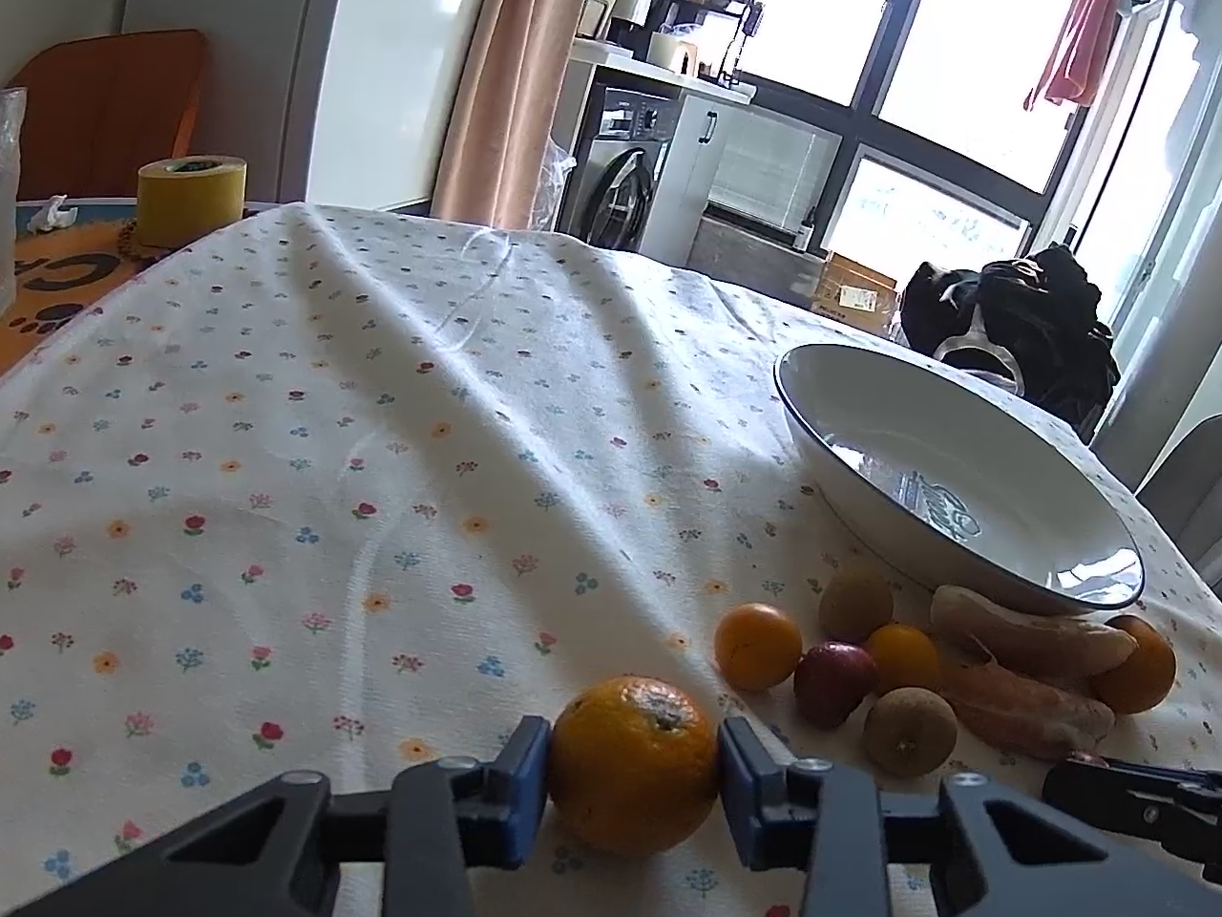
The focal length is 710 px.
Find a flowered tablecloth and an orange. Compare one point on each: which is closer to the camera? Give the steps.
Flowered tablecloth: at (264, 463), depth: about 22.1 cm
Orange: at (634, 766), depth: about 12.6 cm
Depths: 12.6 < 22.1
Closer: orange
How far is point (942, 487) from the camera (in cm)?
35.2
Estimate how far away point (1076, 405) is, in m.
1.08
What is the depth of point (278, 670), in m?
0.17
